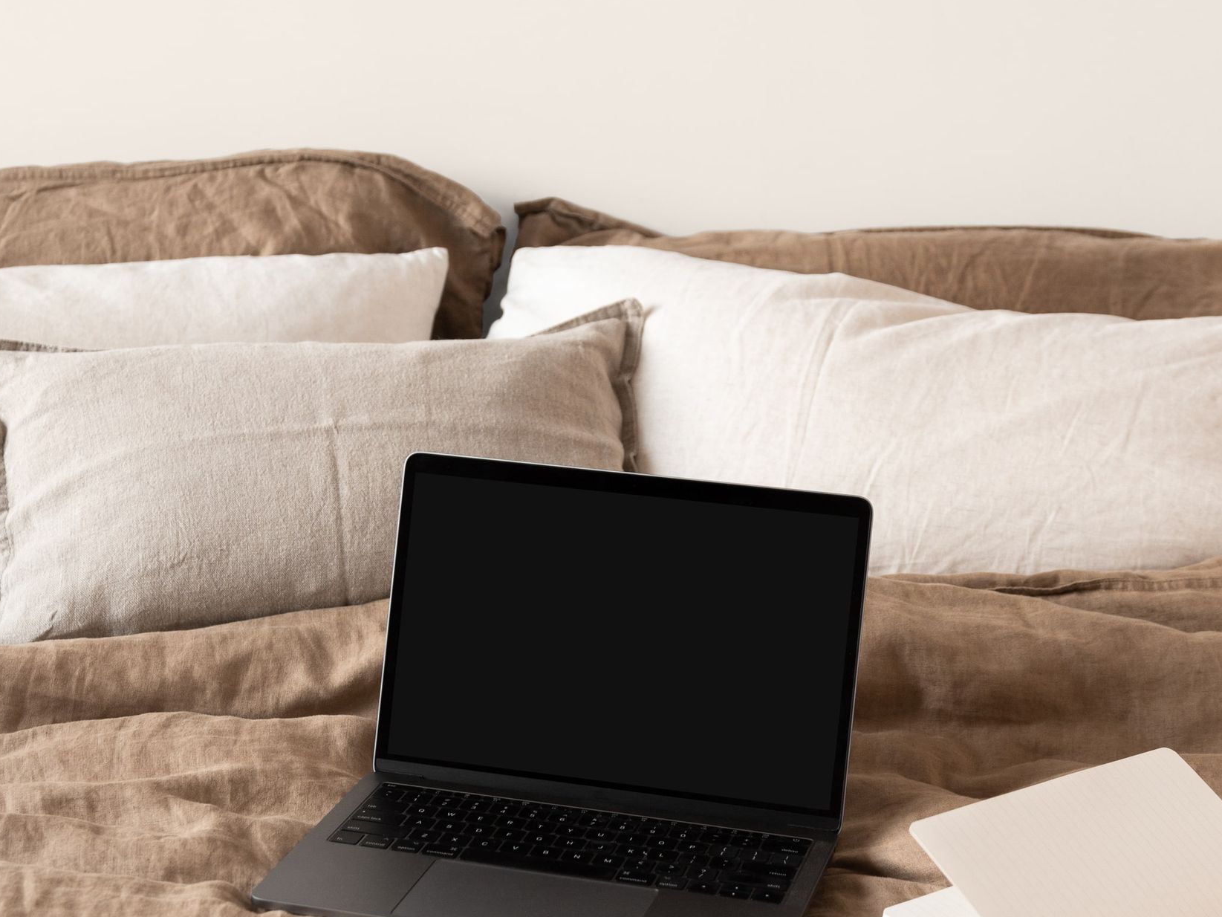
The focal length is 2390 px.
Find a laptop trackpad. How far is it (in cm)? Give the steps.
Location: (527, 904)
Opposite edges: (407, 894), (642, 915)
Size in pixels = sqrt((642 - 407)^2 + (915 - 894)^2) = 236 px
True size: about 13.0 cm
Distance from the camera = focal length * true size / size in pixels = 2390 * 13.0 / 236 = 131.7 cm
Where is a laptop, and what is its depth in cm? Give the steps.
Location: (603, 716)
Opposite edges: (257, 909), (868, 510)
Size in pixels = sqrt((868 - 257)^2 + (909 - 510)^2) = 730 px
True size: about 43.7 cm
Distance from the camera = focal length * true size / size in pixels = 2390 * 43.7 / 730 = 143.1 cm
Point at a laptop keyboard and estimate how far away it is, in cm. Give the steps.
Location: (578, 840)
Opposite edges: (342, 823), (795, 870)
Size in pixels = sqrt((795 - 342)^2 + (870 - 823)^2) = 455 px
True size: about 26.6 cm
Distance from the camera = focal length * true size / size in pixels = 2390 * 26.6 / 455 = 139.7 cm
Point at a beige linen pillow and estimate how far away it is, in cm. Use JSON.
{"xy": [252, 461], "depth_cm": 164.1}
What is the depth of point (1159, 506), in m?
1.691
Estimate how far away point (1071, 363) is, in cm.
176.1
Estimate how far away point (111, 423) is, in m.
1.658
